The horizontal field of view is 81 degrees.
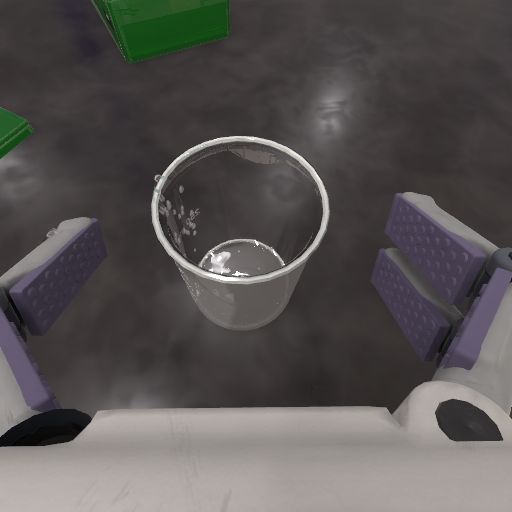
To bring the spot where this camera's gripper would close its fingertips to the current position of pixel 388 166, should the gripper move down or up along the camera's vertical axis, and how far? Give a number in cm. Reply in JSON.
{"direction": "up", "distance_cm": 7.1}

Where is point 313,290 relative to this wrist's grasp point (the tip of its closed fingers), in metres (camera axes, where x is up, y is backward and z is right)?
(-0.032, -0.079, 0.045)

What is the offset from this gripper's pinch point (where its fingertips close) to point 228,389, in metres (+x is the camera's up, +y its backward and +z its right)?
(-0.088, -0.049, -0.012)

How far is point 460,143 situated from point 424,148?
0.037 meters

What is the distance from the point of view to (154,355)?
0.611 feet

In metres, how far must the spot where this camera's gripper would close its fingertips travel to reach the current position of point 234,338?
0.088

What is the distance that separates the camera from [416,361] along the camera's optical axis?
0.625 ft

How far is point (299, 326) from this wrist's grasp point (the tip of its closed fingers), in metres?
0.093

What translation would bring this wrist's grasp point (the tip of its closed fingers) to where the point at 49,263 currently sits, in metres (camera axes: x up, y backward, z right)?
(-0.010, 0.036, -0.060)

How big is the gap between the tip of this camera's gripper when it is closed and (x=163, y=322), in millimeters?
100

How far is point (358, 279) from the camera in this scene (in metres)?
0.214

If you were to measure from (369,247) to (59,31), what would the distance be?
40.1cm

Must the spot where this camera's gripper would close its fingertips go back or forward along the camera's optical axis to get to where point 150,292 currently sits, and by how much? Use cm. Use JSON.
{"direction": "forward", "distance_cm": 7.4}

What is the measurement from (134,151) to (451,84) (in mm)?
329

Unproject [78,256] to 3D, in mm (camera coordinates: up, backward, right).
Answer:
(0, -109, -65)

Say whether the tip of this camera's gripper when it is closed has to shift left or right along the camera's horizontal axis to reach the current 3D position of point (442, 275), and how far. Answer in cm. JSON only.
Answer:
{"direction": "right", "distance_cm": 6.3}

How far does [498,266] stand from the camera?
0.254ft

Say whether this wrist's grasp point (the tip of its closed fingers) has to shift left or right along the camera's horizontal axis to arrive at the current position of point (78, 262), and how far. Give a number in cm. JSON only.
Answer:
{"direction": "left", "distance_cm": 6.0}

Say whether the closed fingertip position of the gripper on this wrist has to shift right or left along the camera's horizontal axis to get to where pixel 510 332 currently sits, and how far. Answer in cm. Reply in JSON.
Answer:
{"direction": "right", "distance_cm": 5.5}

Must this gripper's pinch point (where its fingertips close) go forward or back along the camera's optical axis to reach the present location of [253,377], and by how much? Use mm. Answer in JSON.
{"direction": "forward", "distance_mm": 53}
